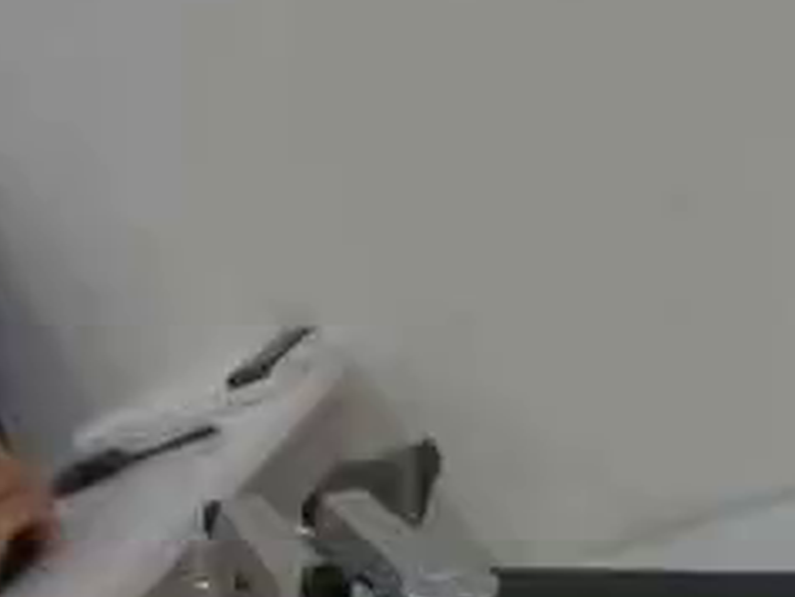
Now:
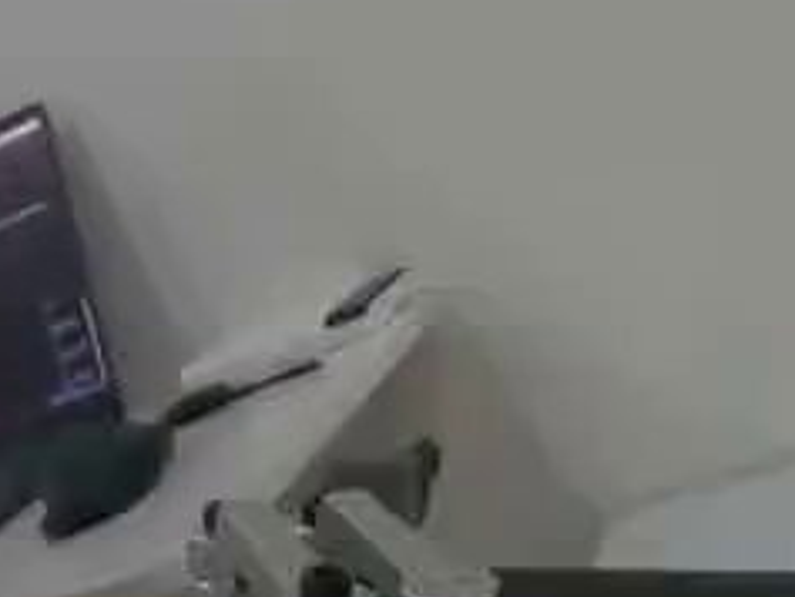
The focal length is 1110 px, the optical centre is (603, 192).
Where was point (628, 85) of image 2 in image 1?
[539, 146]
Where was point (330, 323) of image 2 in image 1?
[232, 385]
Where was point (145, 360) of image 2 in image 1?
[37, 424]
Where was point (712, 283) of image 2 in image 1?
[623, 344]
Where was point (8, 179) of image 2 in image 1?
out of view
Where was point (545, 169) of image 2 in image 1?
[455, 229]
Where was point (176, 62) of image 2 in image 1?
[78, 115]
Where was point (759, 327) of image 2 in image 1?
[669, 388]
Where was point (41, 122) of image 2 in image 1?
out of view
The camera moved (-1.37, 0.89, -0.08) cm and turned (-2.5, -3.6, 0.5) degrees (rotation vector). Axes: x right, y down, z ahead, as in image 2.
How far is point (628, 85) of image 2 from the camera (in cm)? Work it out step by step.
Match in image 1: (539, 146)
Lens distortion: small
Corrected for the turn = (539, 146) rotated by (2.5, 3.6, -0.5) degrees = (608, 98)
Parallax in x = 608 - 628 = -20 px
Pixels from centre = 608 - 603 = 5 px
Depth = (focal length * move right - pixels from centre * move ahead) / parallax = (1110 * (-1.37) - 5 * (-0.08)) / (-20) = (-1520.7 - (-0.4)) / (-20) = -1520.3 / (-20) = 76.0 cm
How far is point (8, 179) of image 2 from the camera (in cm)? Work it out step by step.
Match in image 1: out of view, so can't triangulate
Depth by eye ~ 83.2 cm
